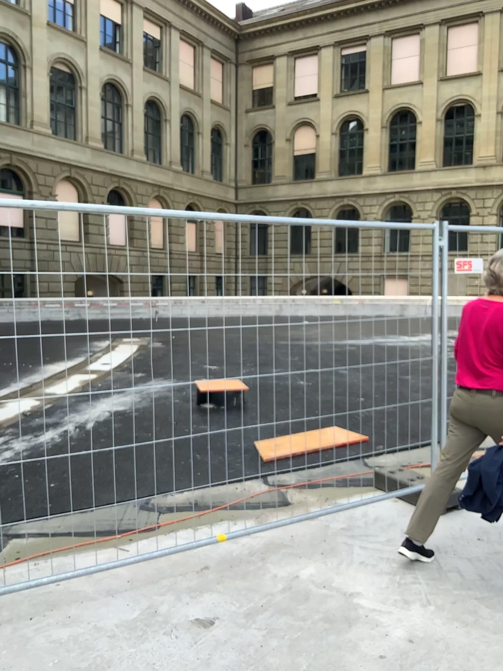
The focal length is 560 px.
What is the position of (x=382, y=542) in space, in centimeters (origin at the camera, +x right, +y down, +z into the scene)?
(79, 126, 341)

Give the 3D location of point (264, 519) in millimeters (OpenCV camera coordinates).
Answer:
(80, 1239, 3766)

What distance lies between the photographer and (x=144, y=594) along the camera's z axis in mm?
2852

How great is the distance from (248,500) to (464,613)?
5.74ft

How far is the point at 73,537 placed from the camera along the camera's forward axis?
3.52 m

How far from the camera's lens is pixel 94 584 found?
295 cm

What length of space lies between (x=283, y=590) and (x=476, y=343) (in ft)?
5.45

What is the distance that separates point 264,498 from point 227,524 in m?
0.50

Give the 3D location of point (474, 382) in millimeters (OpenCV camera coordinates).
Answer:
(1206, 267, 3064)

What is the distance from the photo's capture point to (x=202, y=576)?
3020mm

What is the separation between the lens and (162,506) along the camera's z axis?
3.93 m

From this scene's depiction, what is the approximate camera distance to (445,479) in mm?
3059

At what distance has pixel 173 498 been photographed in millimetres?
4043

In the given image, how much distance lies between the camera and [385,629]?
101 inches

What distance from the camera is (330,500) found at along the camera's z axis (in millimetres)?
4070
